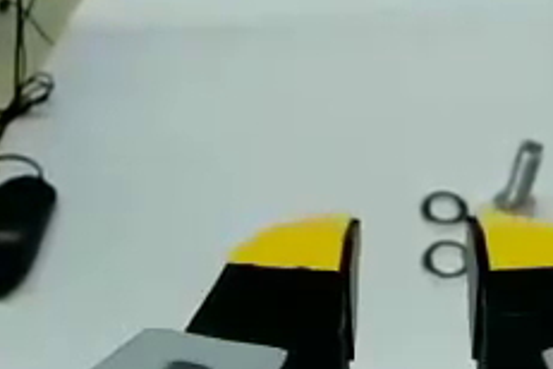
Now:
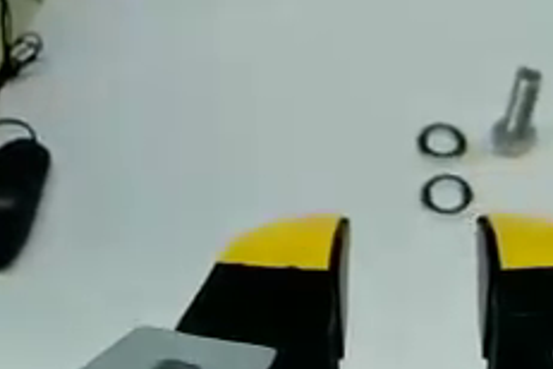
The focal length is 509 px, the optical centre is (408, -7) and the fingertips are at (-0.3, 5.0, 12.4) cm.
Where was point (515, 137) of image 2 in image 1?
[516, 207]
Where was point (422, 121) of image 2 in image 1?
[425, 188]
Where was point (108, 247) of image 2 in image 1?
[110, 286]
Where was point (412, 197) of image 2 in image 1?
[414, 261]
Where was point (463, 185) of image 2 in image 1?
[463, 251]
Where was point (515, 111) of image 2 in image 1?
[517, 182]
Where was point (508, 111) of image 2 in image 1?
[510, 182]
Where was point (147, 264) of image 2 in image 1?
[148, 305]
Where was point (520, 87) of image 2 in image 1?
[522, 159]
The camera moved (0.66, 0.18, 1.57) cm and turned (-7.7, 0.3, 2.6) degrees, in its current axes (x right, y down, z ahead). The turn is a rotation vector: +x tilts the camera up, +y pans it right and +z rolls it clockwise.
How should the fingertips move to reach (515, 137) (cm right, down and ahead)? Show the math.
Match in image 1: (516, 207)
Lens distortion: too large to triangulate
Depth ~ 35.2 cm
Right of the camera ~ 7.8 cm
Down from the camera ~ 10.5 cm
From the fingertips = (right, down, depth) - fingertips = (7.8, 10.5, 35.2) - (-0.3, 5.0, 12.4) = (8.1, 5.5, 22.8) cm
Between the fingers? no
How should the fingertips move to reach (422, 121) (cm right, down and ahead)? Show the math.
Match in image 1: (425, 188)
Lens distortion: too large to triangulate
Depth ~ 38.1 cm
Right of the camera ~ 1.1 cm
Down from the camera ~ 9.8 cm
From the fingertips = (right, down, depth) - fingertips = (1.1, 9.8, 38.1) - (-0.3, 5.0, 12.4) = (1.4, 4.8, 25.7) cm
Between the fingers? no
